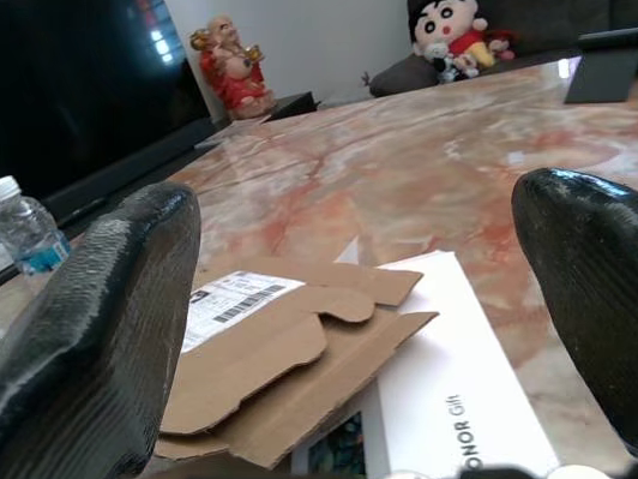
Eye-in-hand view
<question>Report the depth value at the cardboard at x=282, y=363. Roughly is fine. Spell it out.</question>
<answer>twenty-two centimetres</answer>
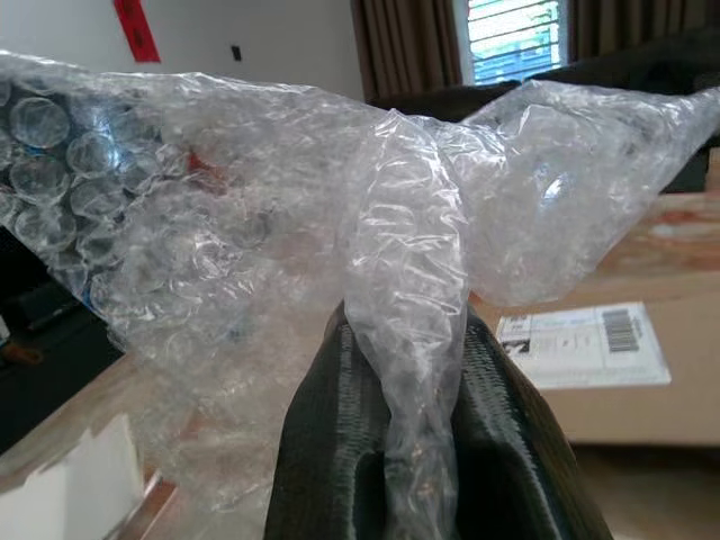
<question>Report the depth value at the bubble wrap at x=371, y=226. Roughly is fine. Spell it out.</question>
<answer>eight centimetres</answer>
